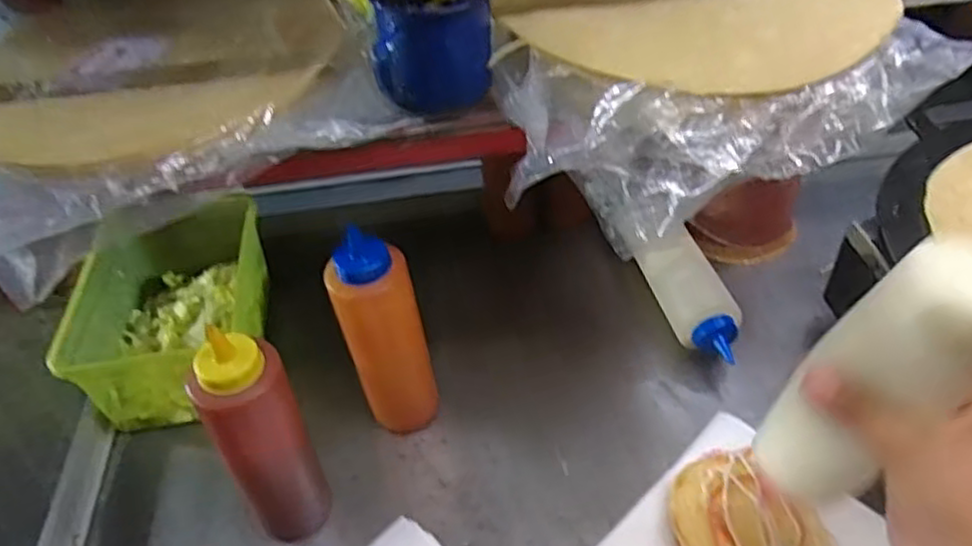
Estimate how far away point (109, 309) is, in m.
0.616
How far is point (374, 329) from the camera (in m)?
0.535
